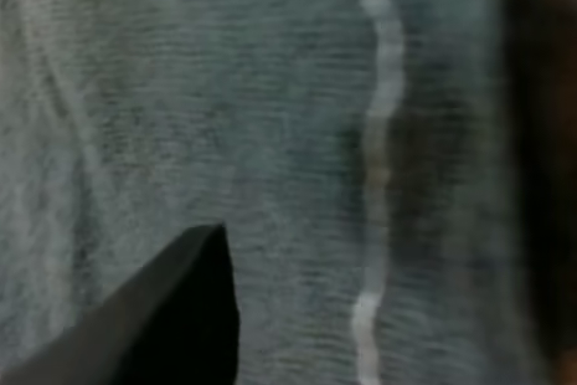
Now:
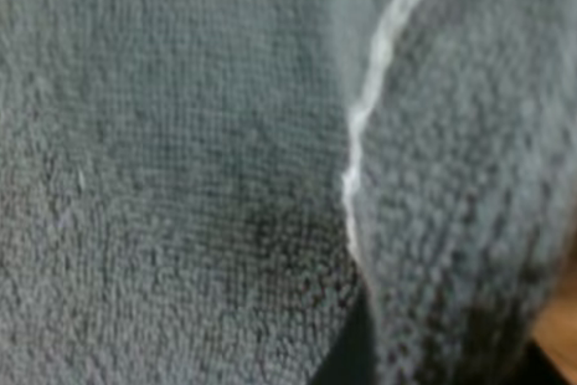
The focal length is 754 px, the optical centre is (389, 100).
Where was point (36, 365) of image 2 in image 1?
out of view
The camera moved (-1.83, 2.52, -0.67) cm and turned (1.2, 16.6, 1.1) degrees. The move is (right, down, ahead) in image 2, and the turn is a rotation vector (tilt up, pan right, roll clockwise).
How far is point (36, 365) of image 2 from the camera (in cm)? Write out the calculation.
Match in image 1: out of view, so can't triangulate
Depth by eye ≈ 19.0 cm
